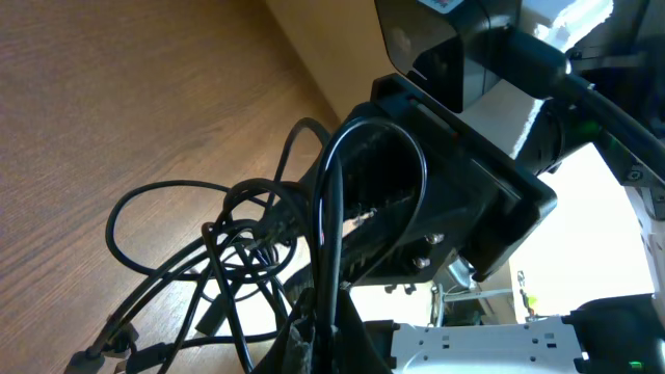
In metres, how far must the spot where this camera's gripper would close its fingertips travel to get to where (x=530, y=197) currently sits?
0.086

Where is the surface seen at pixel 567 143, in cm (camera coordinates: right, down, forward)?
(12.3, -2.3, 17.5)

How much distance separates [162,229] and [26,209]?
0.419 feet

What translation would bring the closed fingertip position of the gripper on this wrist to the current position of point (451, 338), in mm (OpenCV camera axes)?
(138, 141, 294)

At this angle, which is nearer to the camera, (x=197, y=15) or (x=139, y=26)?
(x=139, y=26)

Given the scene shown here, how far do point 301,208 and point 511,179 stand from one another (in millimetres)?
84

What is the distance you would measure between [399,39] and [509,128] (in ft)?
0.218

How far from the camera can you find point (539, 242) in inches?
112.58

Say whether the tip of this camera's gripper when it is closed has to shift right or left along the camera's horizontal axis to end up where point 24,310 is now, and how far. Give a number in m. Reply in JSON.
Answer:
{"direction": "left", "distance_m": 0.261}

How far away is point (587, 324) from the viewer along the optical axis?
33.0 cm

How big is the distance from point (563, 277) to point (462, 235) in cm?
339.6

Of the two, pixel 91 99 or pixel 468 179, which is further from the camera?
pixel 91 99

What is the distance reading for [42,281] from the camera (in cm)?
29.8

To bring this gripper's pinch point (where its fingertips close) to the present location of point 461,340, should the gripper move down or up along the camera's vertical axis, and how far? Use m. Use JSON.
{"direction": "down", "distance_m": 0.140}

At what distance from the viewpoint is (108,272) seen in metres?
0.342

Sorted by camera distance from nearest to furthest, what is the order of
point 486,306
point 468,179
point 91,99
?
point 468,179 → point 91,99 → point 486,306

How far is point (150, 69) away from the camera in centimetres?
45.9

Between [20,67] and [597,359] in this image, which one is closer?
[597,359]

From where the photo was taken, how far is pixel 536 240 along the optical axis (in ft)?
9.390

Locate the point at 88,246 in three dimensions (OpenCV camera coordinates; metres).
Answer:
(-0.246, 0.059, 0.336)

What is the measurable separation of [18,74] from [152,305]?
0.270 m

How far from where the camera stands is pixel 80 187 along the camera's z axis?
34.6 centimetres

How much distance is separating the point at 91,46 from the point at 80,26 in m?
0.025

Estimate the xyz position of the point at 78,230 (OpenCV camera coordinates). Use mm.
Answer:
(-254, 42, 333)

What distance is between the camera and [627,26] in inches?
5.89

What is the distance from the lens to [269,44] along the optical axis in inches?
28.53

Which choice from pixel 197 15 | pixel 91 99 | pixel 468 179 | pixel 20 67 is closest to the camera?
pixel 468 179
